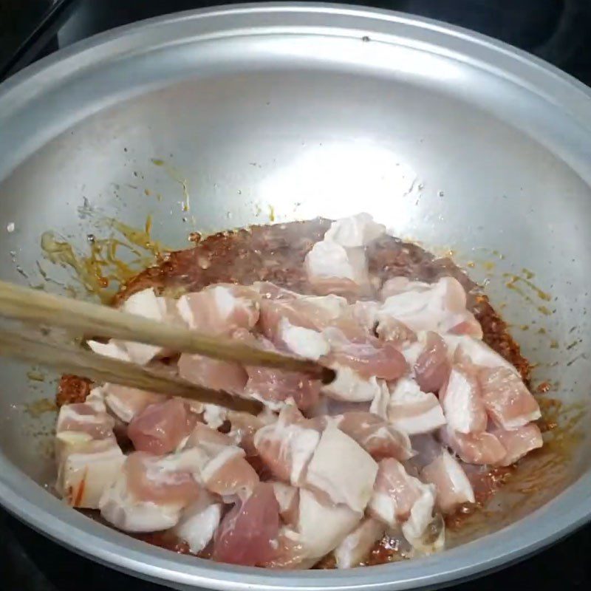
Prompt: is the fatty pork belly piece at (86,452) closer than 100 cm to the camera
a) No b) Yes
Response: b

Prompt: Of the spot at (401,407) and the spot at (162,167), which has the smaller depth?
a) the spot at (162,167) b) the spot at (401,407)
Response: b

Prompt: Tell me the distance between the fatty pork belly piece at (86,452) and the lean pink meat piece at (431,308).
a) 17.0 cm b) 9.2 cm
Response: a

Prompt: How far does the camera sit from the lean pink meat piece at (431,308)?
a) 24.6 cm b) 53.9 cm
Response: b

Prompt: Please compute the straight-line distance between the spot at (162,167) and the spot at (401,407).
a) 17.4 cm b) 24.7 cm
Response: a

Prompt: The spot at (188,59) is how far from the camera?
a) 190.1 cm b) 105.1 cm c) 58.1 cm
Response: c

